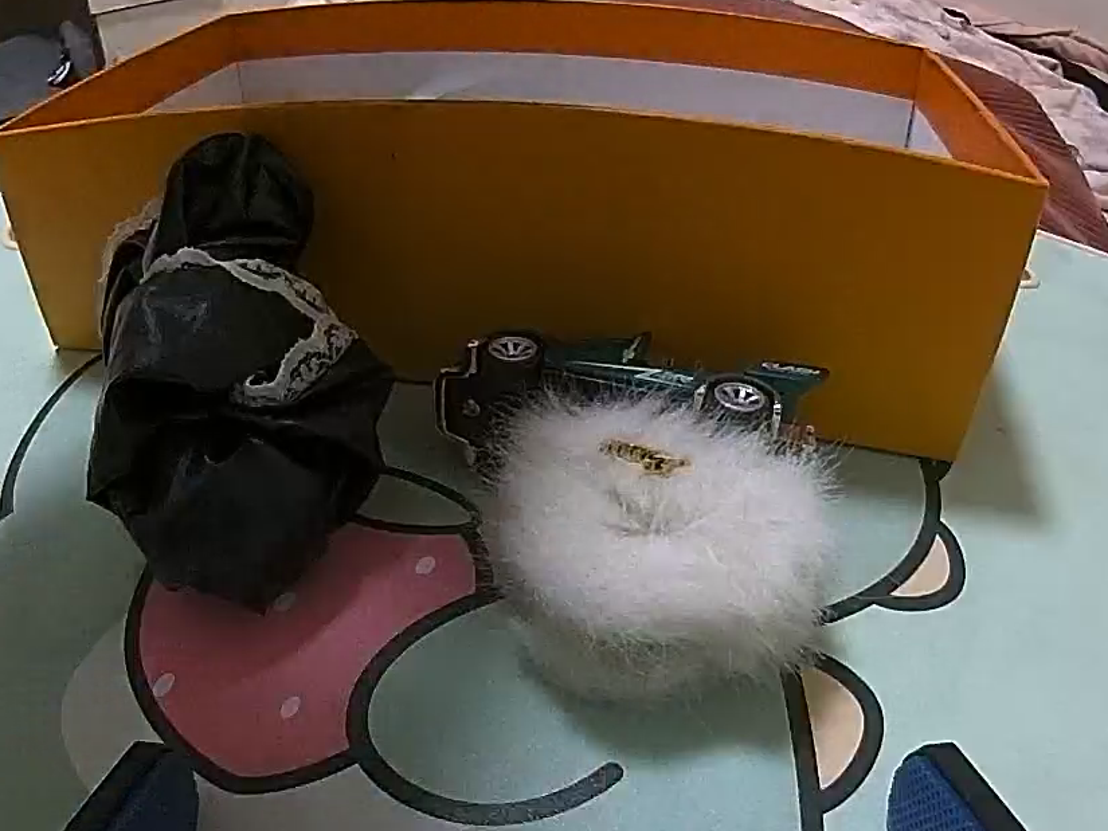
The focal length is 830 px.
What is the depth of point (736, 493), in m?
0.12
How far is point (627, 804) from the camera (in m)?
0.12
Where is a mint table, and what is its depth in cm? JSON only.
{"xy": [1081, 693], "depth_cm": 12.3}
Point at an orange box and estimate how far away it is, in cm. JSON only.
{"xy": [517, 223], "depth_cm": 15.0}
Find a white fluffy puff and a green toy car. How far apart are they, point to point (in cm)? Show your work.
White fluffy puff: at (665, 559), depth ~ 11.6 cm
Green toy car: at (638, 379), depth ~ 14.2 cm
Offset in the image plane ~ 3.0 cm
Depth offset = 14.2 - 11.6 = 2.6 cm
Straight-line distance = sqrt(offset in the image plane**2 + depth offset**2) = sqrt(3.0**2 + 2.6**2) = 4.0 cm
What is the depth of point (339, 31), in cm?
24.4
